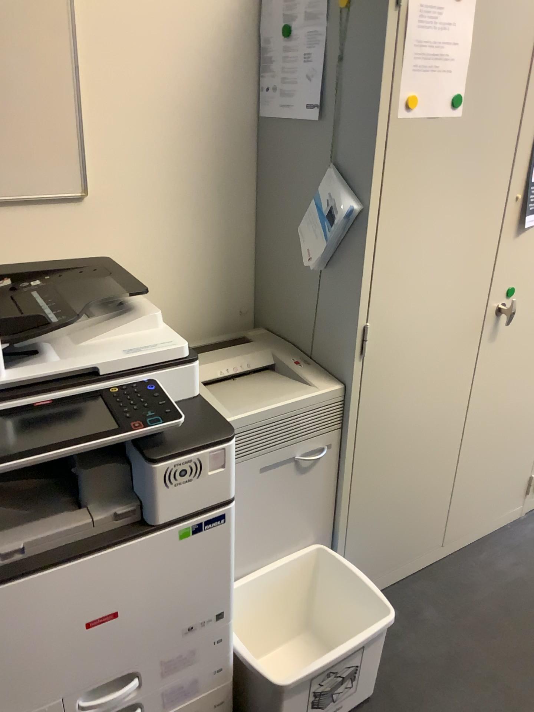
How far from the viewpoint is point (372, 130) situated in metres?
1.35

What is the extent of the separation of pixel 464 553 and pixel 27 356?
5.69 ft

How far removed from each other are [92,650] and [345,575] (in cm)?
76

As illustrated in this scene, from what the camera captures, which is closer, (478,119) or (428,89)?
(428,89)

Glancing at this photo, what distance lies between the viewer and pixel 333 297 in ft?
5.10

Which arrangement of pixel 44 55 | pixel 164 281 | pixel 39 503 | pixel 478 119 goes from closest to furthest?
pixel 39 503, pixel 44 55, pixel 478 119, pixel 164 281

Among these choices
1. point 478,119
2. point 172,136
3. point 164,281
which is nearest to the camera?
point 478,119

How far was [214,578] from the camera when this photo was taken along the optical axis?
4.13 ft

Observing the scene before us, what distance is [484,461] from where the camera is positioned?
82.6 inches

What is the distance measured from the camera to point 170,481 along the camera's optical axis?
3.63 feet

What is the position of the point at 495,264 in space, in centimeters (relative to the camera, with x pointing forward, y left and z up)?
(173, -67, 25)

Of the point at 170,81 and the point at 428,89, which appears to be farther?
the point at 170,81

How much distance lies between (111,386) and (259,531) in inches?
26.9

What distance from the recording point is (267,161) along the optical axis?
1.70m

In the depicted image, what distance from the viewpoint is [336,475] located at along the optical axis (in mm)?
1695

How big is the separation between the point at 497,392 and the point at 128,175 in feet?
4.43

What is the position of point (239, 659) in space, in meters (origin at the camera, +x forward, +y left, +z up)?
(1.39, 0.06, -0.73)

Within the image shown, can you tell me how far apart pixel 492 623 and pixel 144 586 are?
1277 mm

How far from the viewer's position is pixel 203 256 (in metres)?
1.77

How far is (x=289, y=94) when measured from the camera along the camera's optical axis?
1.57 meters

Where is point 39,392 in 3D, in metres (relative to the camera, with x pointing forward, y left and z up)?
(1.09, 0.42, -0.08)

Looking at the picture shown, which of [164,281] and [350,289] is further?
[164,281]

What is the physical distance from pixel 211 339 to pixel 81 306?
24.3 inches
